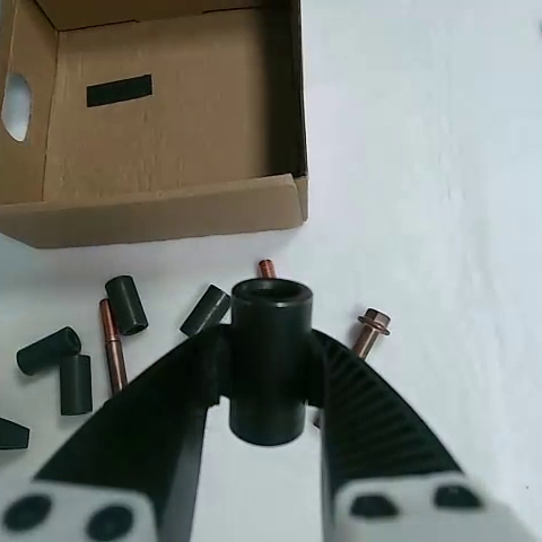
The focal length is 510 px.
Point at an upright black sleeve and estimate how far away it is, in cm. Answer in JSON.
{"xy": [272, 306], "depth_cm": 12.3}
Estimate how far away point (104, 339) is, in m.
0.315
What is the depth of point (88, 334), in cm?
31.7
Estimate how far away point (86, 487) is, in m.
0.079
